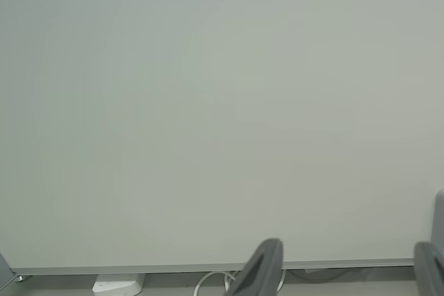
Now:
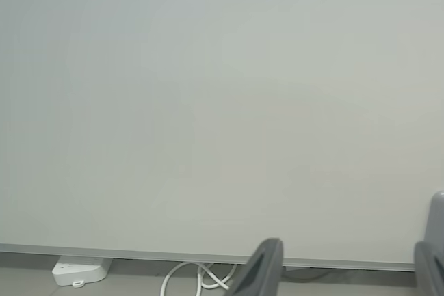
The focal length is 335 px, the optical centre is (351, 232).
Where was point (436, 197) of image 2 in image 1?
[439, 195]
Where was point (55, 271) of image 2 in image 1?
[95, 289]
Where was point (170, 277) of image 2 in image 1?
[200, 287]
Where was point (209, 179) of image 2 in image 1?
[231, 194]
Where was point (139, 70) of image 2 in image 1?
[164, 102]
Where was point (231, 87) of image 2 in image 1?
[247, 111]
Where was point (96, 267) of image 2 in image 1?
[132, 283]
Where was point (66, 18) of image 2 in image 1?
[96, 62]
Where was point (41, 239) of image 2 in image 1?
[80, 261]
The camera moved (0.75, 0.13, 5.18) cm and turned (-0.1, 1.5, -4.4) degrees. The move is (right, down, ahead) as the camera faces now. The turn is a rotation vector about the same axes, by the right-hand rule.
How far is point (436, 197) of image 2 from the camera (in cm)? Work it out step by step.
Match in image 1: (439, 195)
Lens distortion: small
With the camera's turn undone = (439, 195) rotated by (0.1, -1.5, 4.4) degrees = (432, 201)
Parallax in x = 432 - 436 = -4 px, too small to triangulate
Depth by eye: about 58.4 cm
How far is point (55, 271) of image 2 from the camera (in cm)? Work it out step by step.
Match in image 1: (95, 289)
Lens distortion: too large to triangulate
Depth by eye: about 66.6 cm
